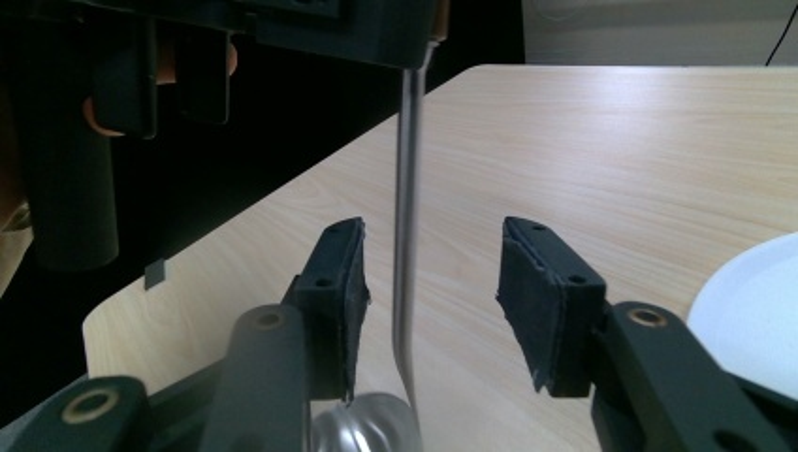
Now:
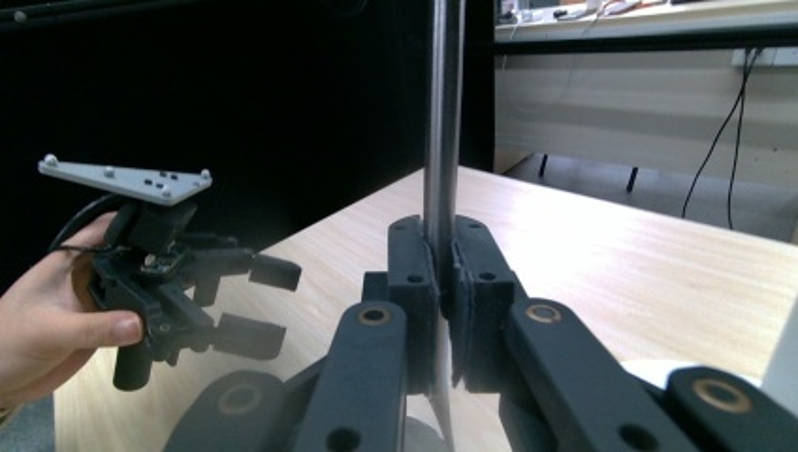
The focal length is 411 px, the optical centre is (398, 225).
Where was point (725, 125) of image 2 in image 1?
out of view
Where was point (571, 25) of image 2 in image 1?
out of view
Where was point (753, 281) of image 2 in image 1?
out of view
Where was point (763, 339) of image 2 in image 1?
out of view
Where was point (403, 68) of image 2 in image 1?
out of view
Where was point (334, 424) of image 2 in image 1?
on the gripper
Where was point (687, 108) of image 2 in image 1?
out of view
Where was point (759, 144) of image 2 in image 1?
out of view
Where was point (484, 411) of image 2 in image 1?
hidden
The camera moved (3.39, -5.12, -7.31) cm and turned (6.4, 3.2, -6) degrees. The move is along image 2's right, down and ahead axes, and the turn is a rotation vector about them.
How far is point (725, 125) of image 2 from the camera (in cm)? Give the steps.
In image 1: out of view, so can't triangulate
Depth ≈ 115.9 cm
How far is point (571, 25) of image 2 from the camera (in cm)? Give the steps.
In image 1: out of view, so can't triangulate
Depth ≈ 129.2 cm
